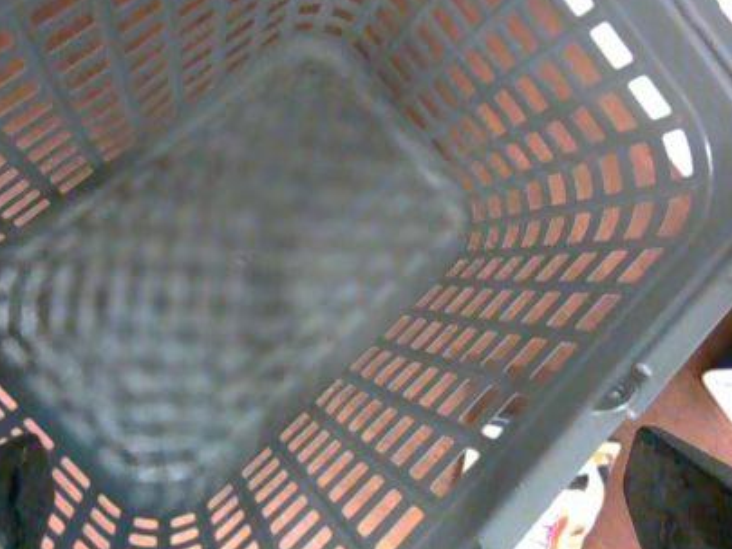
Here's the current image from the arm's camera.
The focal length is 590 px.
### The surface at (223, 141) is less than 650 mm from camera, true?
yes

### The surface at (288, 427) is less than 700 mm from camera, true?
yes

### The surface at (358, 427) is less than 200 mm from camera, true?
no

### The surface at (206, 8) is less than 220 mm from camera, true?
no

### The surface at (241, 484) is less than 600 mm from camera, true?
yes

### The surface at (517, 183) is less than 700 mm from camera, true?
yes

